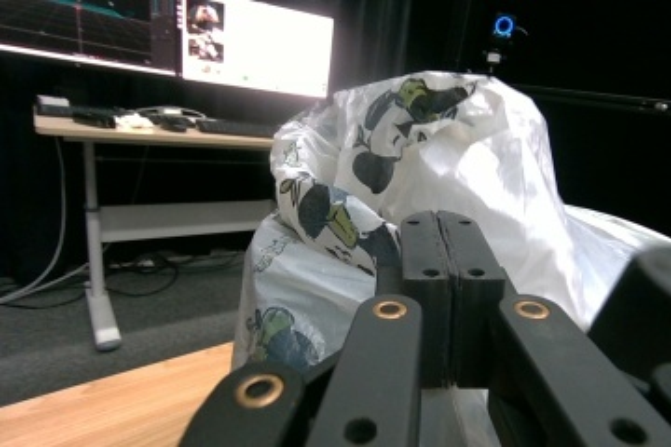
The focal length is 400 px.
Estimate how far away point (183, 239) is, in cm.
194.3
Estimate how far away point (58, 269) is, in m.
1.588
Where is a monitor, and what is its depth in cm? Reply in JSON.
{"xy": [256, 43], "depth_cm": 159.6}
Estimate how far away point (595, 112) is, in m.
1.137
